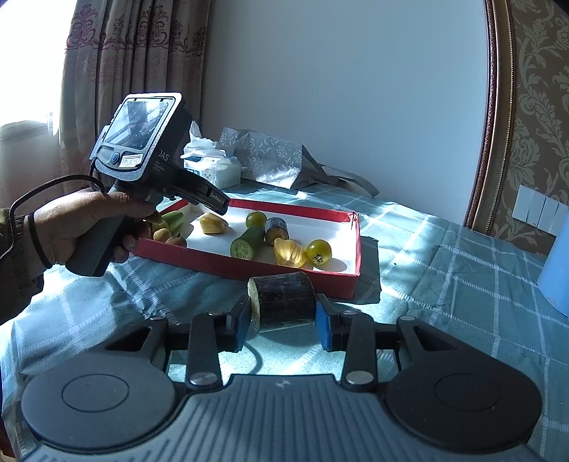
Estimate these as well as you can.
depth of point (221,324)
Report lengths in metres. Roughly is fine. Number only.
0.09
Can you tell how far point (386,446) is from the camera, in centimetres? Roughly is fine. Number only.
4
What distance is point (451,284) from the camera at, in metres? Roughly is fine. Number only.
0.33
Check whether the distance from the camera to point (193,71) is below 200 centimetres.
yes
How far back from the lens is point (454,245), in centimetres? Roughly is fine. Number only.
44
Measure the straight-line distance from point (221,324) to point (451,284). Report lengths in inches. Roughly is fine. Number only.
14
